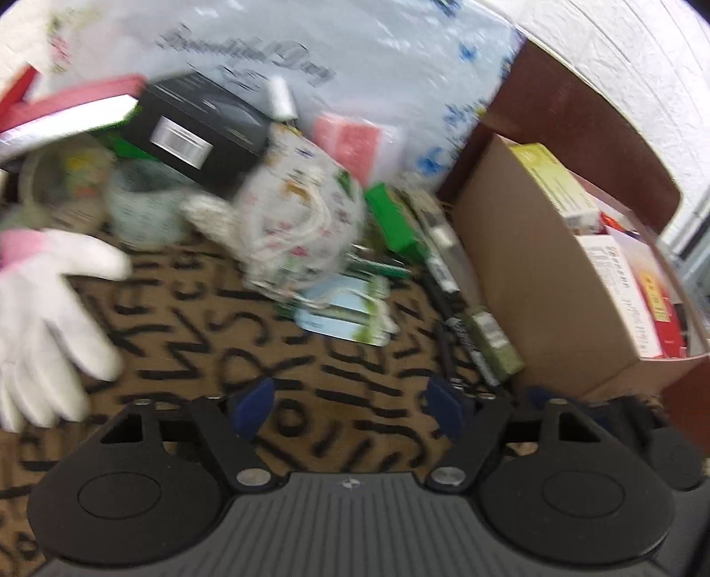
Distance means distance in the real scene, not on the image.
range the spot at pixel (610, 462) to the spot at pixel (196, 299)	21.2 centimeters
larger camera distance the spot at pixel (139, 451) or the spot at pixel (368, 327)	the spot at pixel (368, 327)
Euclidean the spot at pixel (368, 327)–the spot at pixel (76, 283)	20.4 centimeters
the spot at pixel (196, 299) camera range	19.0 centimeters
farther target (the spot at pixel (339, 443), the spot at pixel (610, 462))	the spot at pixel (339, 443)
